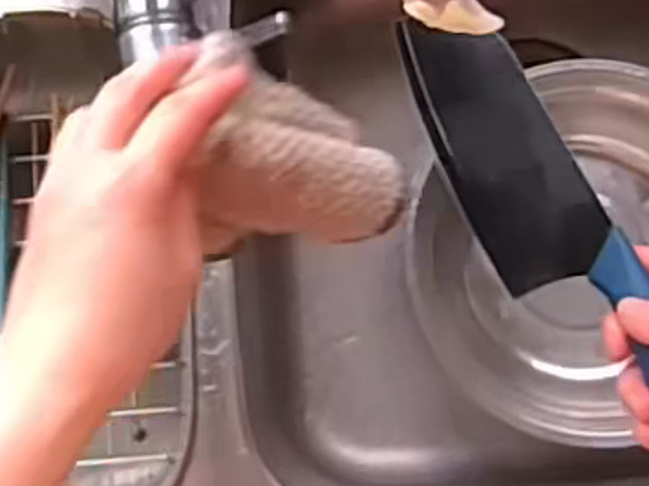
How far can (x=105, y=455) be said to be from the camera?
0.67 metres

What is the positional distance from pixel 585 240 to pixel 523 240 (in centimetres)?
3.4

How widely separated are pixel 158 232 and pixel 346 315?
0.38 meters

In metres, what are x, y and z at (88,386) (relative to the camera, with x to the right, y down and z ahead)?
(-0.083, 0.050, 0.395)

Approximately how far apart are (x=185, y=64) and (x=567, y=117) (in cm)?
40.5

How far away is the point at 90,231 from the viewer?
40.0cm

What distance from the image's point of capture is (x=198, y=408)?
601mm

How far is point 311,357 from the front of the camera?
770mm

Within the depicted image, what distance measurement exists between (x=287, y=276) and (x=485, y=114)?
26.3cm

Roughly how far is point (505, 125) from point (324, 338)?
0.962 feet

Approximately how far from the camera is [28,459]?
38.1 cm

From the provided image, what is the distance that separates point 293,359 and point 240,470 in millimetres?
174

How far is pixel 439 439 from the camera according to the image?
0.77 metres

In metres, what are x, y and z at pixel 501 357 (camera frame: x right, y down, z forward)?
(0.124, 0.078, 0.733)

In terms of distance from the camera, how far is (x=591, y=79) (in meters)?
0.75

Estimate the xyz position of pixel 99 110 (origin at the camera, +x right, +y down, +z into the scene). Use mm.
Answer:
(-89, -54, 430)

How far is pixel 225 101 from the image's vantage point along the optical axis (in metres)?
0.43

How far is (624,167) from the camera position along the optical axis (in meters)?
0.77
